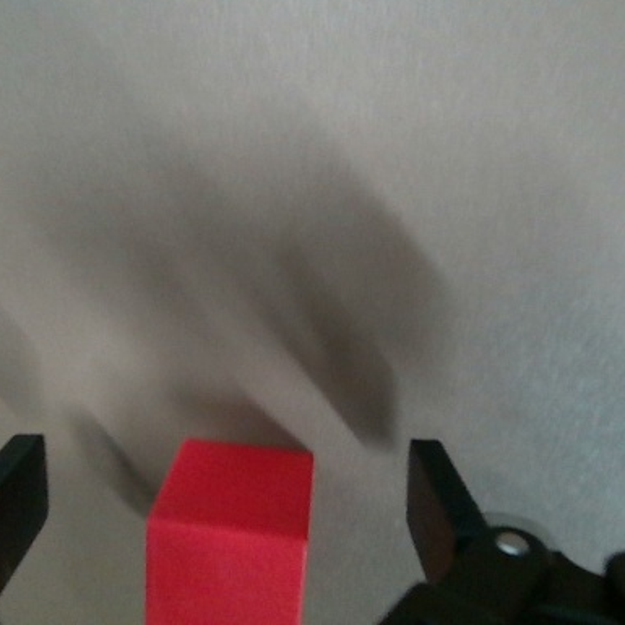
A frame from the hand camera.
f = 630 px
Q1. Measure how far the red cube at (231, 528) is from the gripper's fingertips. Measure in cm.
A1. 4.7 centimetres

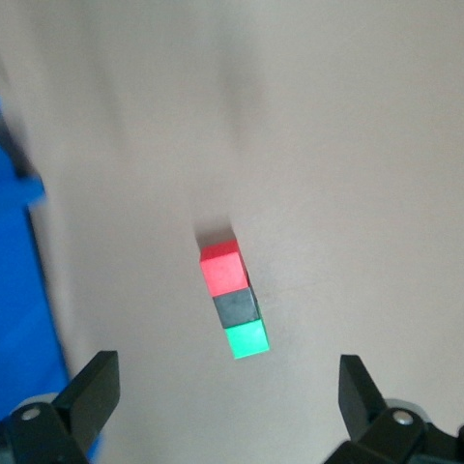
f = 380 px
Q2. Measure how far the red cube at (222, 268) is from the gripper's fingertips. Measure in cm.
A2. 16.9 centimetres

